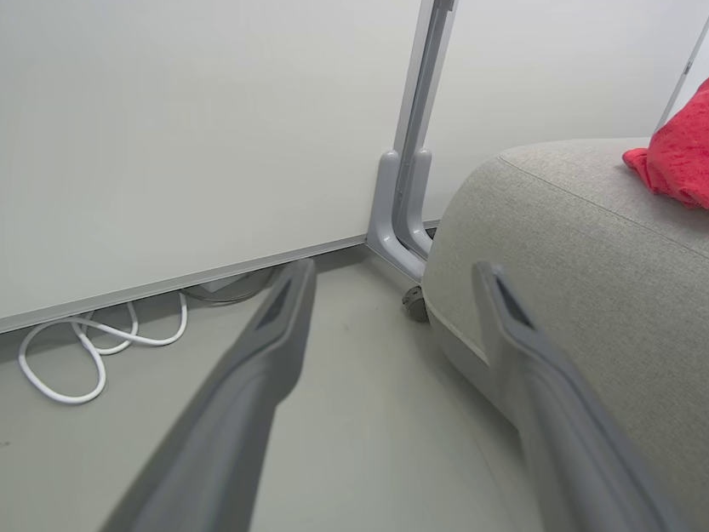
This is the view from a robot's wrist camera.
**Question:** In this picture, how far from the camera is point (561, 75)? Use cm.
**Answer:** 83.2 cm.

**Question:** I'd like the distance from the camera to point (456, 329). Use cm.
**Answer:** 51.7 cm.

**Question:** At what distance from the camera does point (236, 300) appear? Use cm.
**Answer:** 69.6 cm.

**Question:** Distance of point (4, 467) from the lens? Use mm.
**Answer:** 453 mm.

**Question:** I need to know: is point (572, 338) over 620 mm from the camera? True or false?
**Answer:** False.

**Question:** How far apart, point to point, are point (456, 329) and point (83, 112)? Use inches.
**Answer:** 18.6 in.

